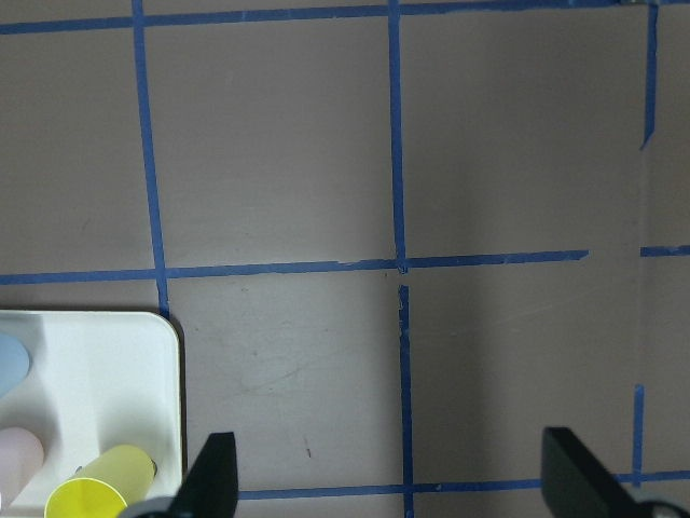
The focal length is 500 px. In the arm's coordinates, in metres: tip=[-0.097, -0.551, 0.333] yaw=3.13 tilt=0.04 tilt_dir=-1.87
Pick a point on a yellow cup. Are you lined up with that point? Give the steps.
Yellow cup: pixel (115, 480)
Going straight down, the gripper lands at: (360, 291)
Gap right in the picture ≈ -0.224 m
Gap up in the picture ≈ -0.159 m
Picture right, in the arm's axes = (cos(yaw), sin(yaw)) = (cos(3.13), sin(3.13)) = (-1.000, 0.012)
Picture up, in the arm's axes = (-sin(yaw), cos(yaw)) = (-0.012, -1.000)
Move = gap right · picture right + gap up · picture up = -0.224 · (-1.000, 0.012) + (-0.159) · (-0.012, -1.000) = (0.226, 0.156) m
Target = tip + move = (-0.097, -0.551) + (0.226, 0.156) = (0.129, -0.395) m
Length of the move = √(0.226² + 0.156²) = 0.275 m
Lined up (within 0.02 m)? 0.275 ≥ 0.02, so no
